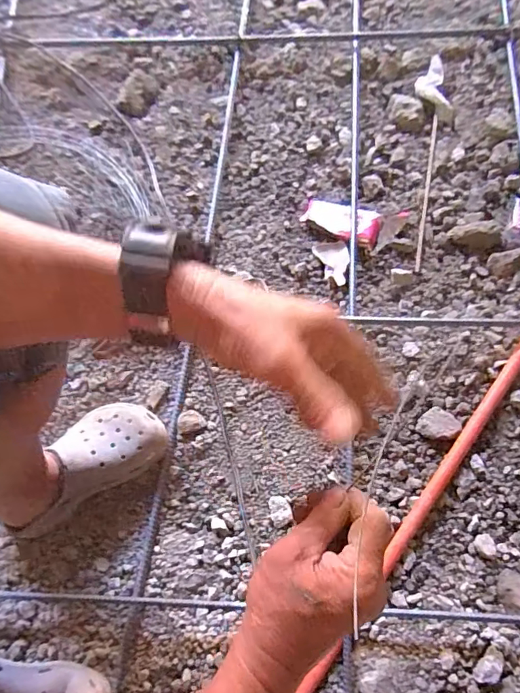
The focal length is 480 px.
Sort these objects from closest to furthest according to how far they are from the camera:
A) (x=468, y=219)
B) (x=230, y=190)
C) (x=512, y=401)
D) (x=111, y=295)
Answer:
(x=111, y=295), (x=512, y=401), (x=468, y=219), (x=230, y=190)

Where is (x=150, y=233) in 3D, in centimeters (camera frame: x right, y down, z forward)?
(-5.6, -5.6, 29.6)

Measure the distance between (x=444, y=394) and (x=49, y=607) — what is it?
605 mm

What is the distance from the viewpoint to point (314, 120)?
2.838 ft

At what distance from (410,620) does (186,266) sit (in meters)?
0.504

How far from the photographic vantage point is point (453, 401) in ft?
2.091

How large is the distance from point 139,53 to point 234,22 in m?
0.167

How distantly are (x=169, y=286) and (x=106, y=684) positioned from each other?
547 mm

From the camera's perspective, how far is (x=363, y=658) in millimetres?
518

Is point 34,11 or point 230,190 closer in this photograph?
point 230,190

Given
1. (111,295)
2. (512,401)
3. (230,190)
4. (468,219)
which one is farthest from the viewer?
(230,190)

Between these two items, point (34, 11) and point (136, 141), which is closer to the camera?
point (136, 141)

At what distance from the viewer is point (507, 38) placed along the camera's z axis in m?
0.851

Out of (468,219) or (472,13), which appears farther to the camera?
(472,13)

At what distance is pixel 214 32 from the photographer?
961mm

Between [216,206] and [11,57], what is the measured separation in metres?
0.461

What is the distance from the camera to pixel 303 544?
25.8 centimetres

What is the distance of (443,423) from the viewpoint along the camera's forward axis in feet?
2.040

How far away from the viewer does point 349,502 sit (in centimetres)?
27.8

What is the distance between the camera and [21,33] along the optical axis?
1.025 meters

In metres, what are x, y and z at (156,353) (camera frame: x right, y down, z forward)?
(-0.142, 0.022, 0.746)

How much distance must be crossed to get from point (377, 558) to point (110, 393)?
55.8 cm

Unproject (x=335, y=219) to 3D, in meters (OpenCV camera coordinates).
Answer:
(0.123, -0.181, 0.784)
